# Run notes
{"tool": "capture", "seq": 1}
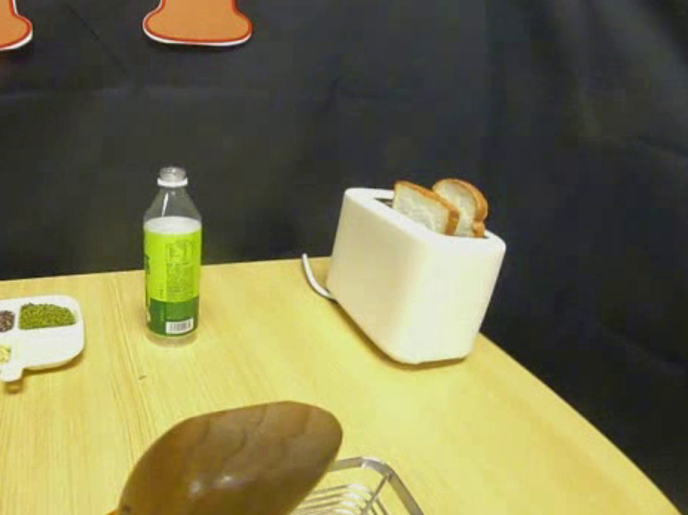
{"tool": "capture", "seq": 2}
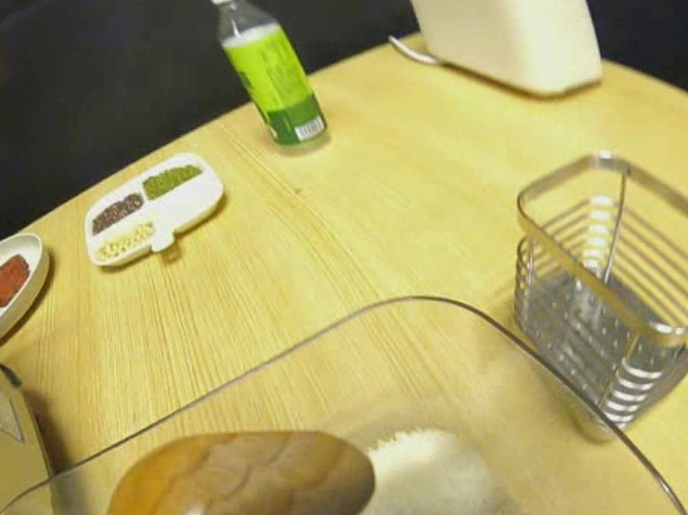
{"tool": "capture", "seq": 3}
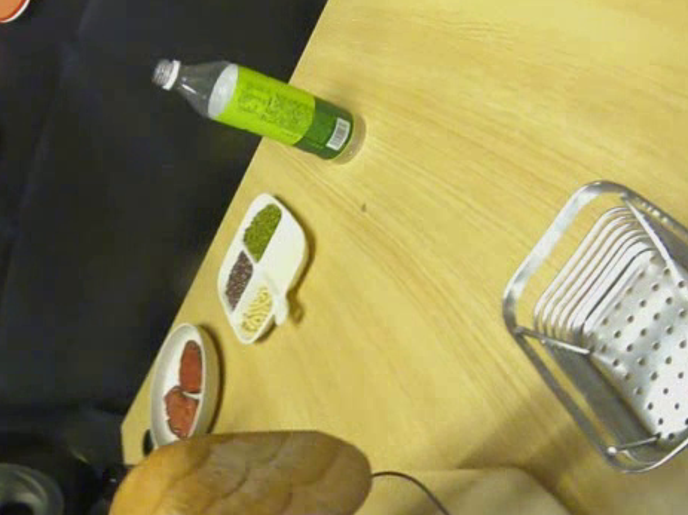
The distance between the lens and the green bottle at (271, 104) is 38.0 centimeters.
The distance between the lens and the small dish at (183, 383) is 62.3 centimeters.
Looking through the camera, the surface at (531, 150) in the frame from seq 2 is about 37.6 centimeters away.
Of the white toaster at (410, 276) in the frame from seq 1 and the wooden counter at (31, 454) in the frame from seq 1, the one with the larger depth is the white toaster.
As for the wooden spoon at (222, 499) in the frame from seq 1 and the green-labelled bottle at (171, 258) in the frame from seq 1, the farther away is the green-labelled bottle.
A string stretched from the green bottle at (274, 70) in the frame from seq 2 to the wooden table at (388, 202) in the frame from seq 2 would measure 16.6 centimeters.
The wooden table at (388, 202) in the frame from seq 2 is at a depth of 37.5 centimeters.
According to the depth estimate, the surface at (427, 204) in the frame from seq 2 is 36.0 centimeters from the camera.
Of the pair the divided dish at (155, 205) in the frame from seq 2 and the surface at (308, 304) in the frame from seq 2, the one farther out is the divided dish at (155, 205) in the frame from seq 2.
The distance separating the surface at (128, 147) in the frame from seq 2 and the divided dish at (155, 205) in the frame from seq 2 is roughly 21.0 centimeters.
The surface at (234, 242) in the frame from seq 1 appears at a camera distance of 71.9 centimeters.
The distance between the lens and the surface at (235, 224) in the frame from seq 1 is 70.9 centimeters.
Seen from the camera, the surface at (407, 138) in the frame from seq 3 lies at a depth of 39.9 centimeters.
